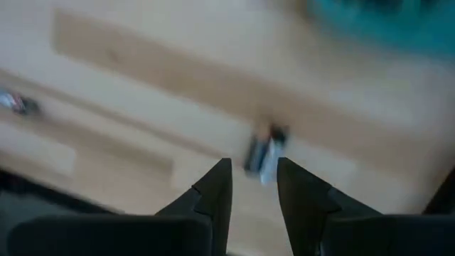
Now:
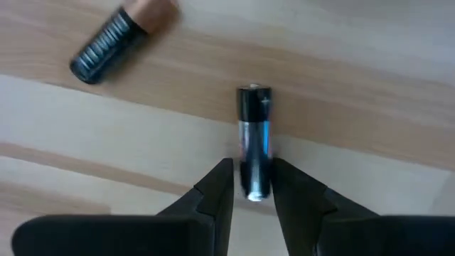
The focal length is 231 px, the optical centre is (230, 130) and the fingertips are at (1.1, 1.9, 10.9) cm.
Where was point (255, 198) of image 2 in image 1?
[266, 180]
